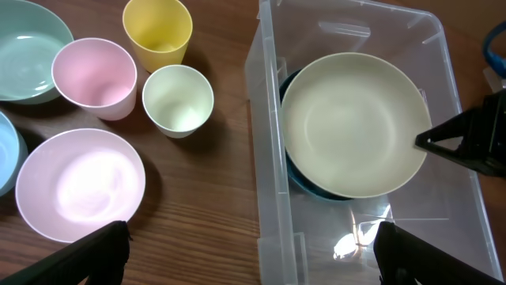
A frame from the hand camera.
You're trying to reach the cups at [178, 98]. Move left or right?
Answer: left
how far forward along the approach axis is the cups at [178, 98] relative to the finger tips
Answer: 27.1 centimetres
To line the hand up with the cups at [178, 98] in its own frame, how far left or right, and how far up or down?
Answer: left 10.4 centimetres; down 2.8 centimetres
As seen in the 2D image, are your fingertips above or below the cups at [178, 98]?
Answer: below
